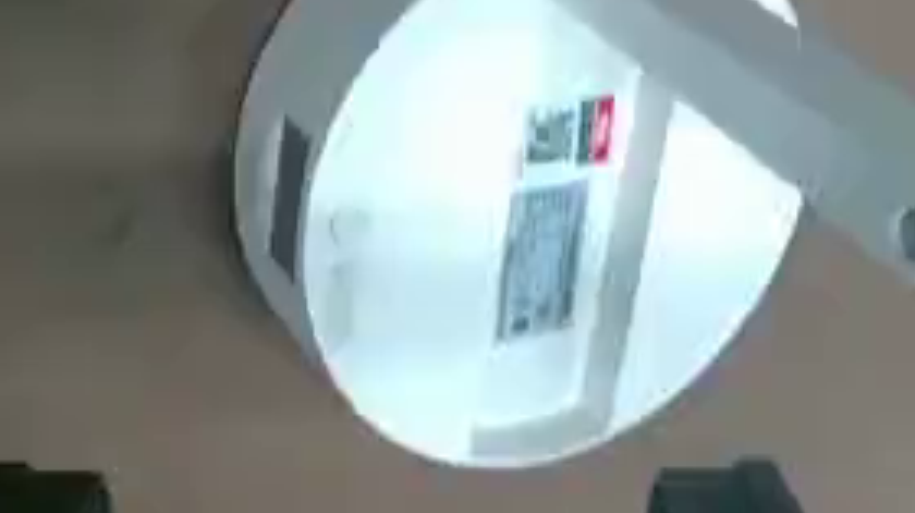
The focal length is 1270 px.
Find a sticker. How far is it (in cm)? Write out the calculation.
Pixel: (540, 256)
Endpoints: (532, 335), (549, 186)
Size in pixels = sqrt((549 - 532)**2 + (335 - 186)**2) = 150 px
Actual size ~ 3.2 cm
Distance = focal length * actual size / size in pixels = 1270 * 3.2 / 150 = 27.1 cm
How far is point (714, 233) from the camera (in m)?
0.26
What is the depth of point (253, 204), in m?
0.24
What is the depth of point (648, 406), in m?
0.27
